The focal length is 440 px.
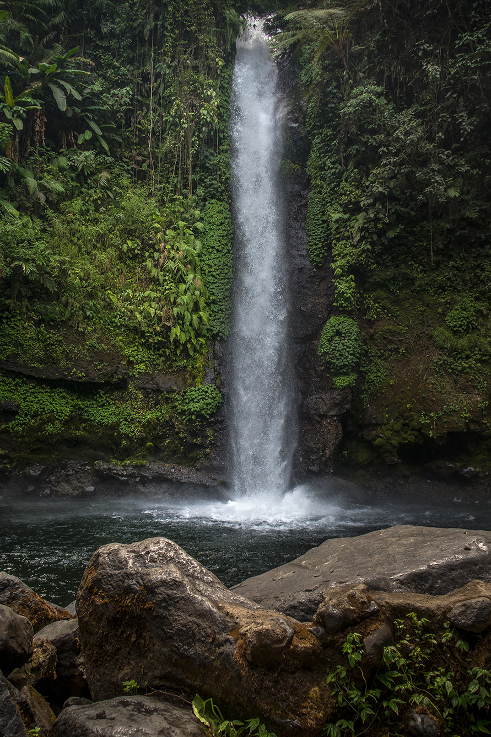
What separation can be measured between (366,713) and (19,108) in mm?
15759

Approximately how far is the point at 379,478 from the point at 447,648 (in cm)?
980

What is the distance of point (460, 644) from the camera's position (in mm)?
2487

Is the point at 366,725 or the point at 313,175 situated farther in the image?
the point at 313,175

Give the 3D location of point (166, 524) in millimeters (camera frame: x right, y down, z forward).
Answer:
(-1610, 3187, 9118)

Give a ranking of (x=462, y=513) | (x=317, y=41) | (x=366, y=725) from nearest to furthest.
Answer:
1. (x=366, y=725)
2. (x=462, y=513)
3. (x=317, y=41)

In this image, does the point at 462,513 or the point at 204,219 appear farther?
the point at 204,219

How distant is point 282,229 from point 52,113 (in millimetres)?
8748

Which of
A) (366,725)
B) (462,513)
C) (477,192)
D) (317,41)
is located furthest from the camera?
(317,41)

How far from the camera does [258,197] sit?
15.6 metres

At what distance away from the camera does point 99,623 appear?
112 inches

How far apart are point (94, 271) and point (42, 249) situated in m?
1.64

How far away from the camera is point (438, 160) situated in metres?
11.6

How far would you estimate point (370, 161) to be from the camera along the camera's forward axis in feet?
43.0

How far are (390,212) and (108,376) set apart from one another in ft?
29.4

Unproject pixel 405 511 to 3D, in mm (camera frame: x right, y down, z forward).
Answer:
(3759, 3348, 10311)

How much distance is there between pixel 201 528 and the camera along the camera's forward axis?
8923mm

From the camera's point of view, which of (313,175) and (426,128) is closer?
(426,128)

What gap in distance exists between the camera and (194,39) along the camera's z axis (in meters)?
16.9

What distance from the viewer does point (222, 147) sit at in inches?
646

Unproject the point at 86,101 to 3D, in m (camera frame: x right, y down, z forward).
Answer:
(-5.49, -9.25, 15.46)

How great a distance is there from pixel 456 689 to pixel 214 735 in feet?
4.42

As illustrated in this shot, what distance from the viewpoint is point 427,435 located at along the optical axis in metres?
11.1
